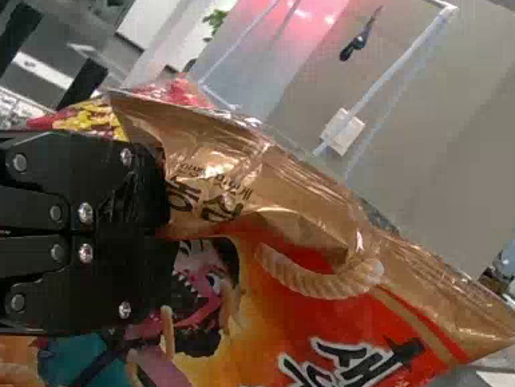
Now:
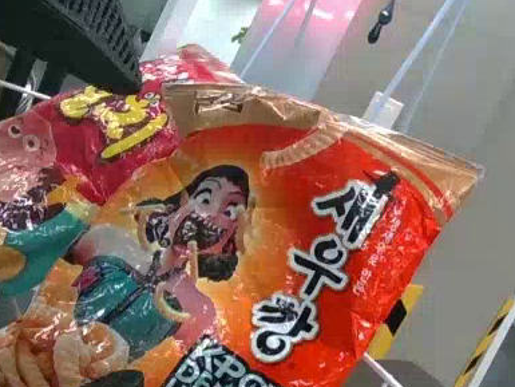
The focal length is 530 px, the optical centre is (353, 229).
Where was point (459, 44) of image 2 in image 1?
[426, 77]
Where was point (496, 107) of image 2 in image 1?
[452, 143]
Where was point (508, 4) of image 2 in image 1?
[476, 48]
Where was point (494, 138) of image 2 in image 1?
[445, 171]
